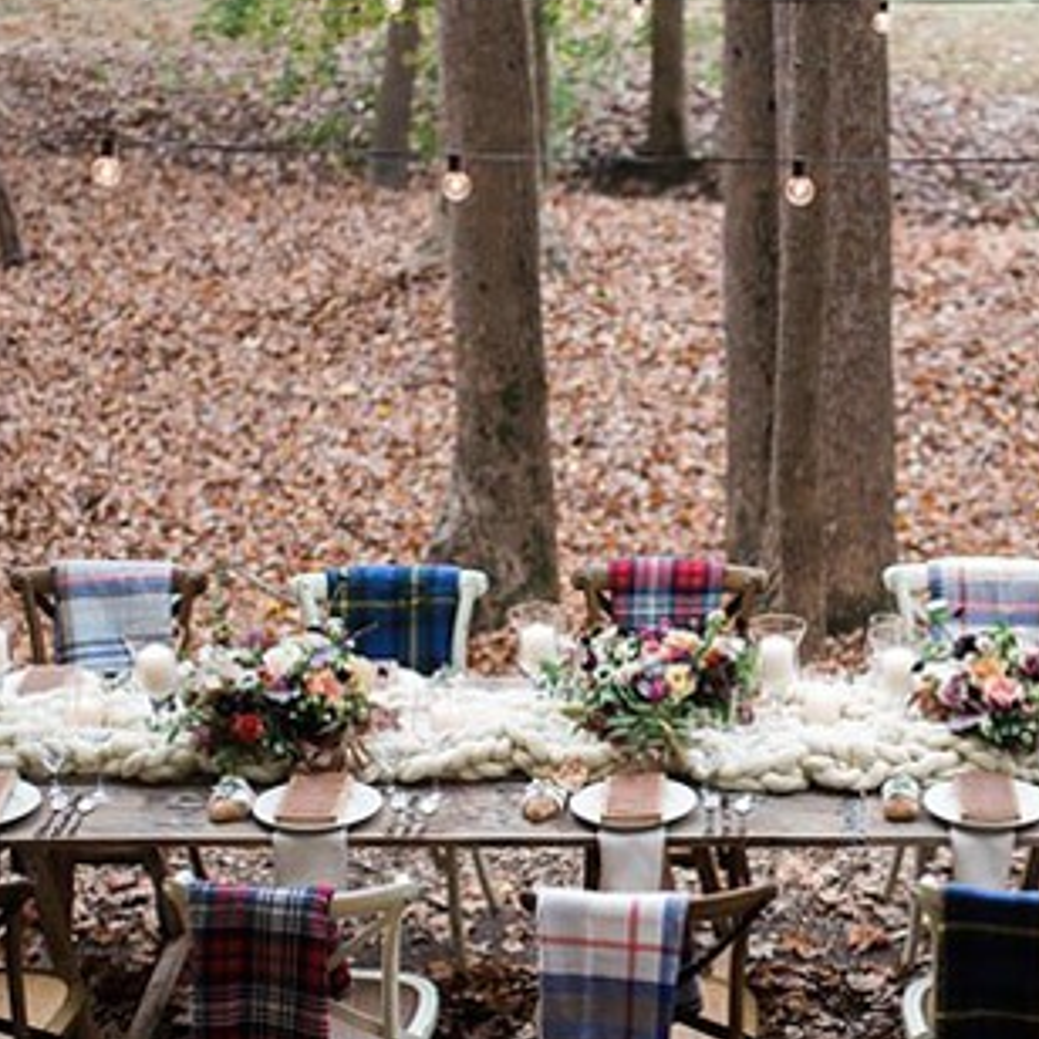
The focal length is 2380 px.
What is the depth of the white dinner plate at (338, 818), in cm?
594.1
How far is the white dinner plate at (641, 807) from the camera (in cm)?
599.2
